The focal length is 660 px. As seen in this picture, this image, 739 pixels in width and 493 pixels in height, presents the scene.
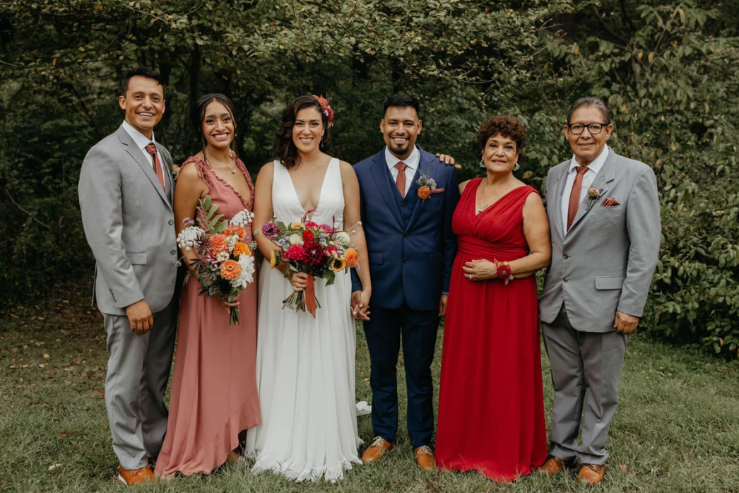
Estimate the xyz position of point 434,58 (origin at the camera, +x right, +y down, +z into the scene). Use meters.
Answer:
(0.86, -2.46, 8.65)

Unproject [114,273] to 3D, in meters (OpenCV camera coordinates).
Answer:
(-1.47, 0.16, 3.82)

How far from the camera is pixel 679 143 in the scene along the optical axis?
28.0 ft

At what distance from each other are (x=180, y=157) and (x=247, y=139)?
130cm

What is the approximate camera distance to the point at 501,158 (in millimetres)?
4164

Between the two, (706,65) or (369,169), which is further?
(706,65)

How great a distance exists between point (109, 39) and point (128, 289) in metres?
5.38

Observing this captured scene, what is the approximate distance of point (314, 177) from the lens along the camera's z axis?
14.3 ft

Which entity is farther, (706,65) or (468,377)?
(706,65)

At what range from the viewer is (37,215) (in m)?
11.0

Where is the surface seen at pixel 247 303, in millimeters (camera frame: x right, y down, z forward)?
(-811, 379, 4398)

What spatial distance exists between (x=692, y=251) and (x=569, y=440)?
3.79 meters

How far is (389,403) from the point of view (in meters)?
4.73

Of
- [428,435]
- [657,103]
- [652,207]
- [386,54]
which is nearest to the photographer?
[652,207]

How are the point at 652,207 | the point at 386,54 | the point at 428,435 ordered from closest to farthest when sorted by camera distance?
the point at 652,207 → the point at 428,435 → the point at 386,54

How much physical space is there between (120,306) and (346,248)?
53.8 inches

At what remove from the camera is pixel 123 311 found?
393cm

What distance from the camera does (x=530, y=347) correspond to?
13.9 feet

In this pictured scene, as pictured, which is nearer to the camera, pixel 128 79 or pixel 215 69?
pixel 128 79

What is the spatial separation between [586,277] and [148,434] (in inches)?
119

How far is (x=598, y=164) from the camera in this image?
4060mm

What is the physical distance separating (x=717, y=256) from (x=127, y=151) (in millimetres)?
5943

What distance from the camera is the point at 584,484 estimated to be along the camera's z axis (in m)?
4.02
